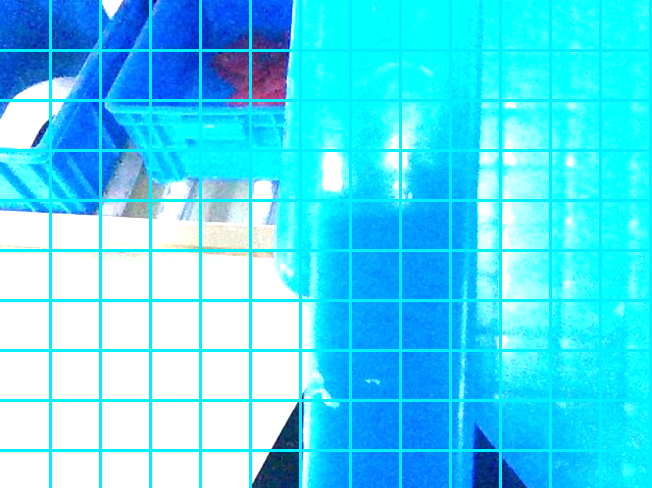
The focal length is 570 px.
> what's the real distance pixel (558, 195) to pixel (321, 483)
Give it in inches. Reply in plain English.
distance from pixel (558, 195) to pixel (321, 483) is roughly 7.1 in
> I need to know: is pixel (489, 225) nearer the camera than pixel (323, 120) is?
Nope
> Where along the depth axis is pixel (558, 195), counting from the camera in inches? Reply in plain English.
Pixel (558, 195) lies at roughly 8.3 in from the camera.
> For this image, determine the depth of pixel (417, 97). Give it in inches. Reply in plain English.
The distance between the camera and pixel (417, 97) comes out to 2.6 in.
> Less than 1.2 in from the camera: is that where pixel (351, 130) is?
Nope
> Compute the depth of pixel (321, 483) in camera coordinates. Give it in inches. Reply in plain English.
The distance from the camera to pixel (321, 483) is 2.4 in.
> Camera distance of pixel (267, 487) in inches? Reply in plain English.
As far as I can tell, pixel (267, 487) is 2.9 in from the camera.
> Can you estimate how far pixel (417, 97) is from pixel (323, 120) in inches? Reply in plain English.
Going straight from pixel (323, 120) to pixel (417, 97) covers 0.4 in.
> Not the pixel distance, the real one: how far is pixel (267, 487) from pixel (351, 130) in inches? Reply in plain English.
Taking depth into account, pixel (267, 487) and pixel (351, 130) are 1.8 in apart.
